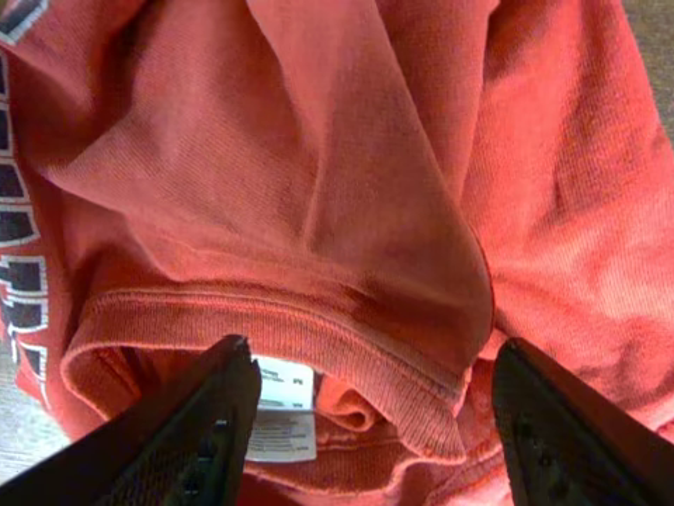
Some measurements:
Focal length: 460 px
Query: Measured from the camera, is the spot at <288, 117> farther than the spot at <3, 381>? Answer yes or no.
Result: No.
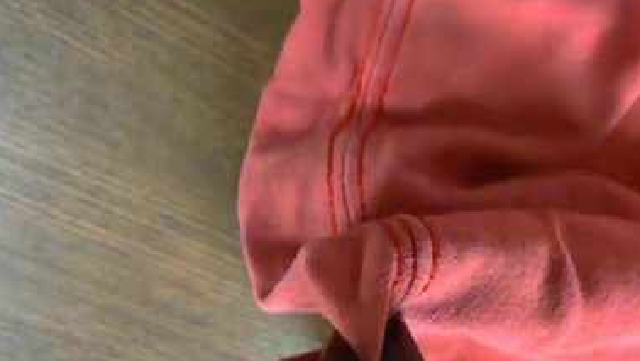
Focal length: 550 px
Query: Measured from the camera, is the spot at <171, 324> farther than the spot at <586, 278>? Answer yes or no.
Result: Yes.
